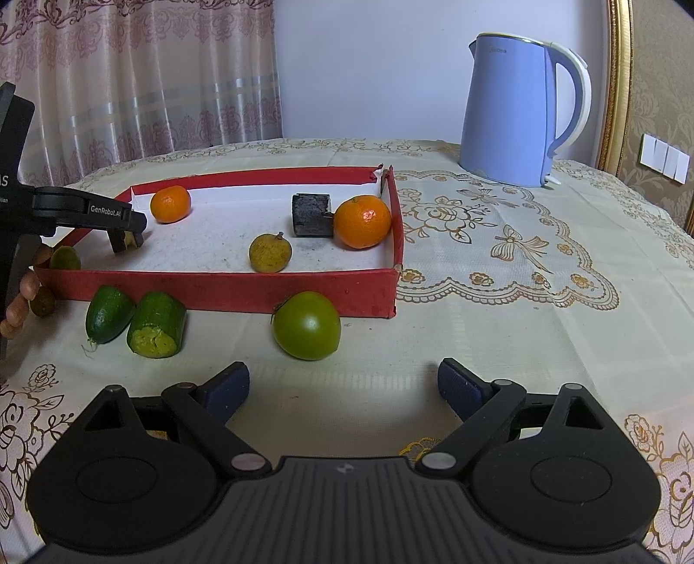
### If a robot misplaced the blue kettle onto the green fruit at <307, 328>'s location, which direction in the image fixes it, left or right? Format: JSON
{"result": "right"}

### If you swept your eyes down from the top edge of the picture, which of the green fruit at <307, 328> or the blue kettle would you come to first? Format: JSON
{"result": "the blue kettle"}

### If a sideways scanning beam hits the blue kettle after the green fruit at <307, 328>, is it travelling toward the left or right? Format: JSON
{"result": "right"}

### The cloth at <543, 288> lands on which side, left or right, if the image is flipped side-to-side? Format: JSON
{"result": "left"}

### Suppose a radar at the camera lens pinged once. Would the echo off the green fruit at <307, 328> arrive before the echo off the blue kettle? Format: JSON
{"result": "yes"}

### If a horizontal line sweeps up the photo from its bottom edge, which would it touch first, the blue kettle or the green fruit at <307, 328>? Format: JSON
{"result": "the green fruit"}

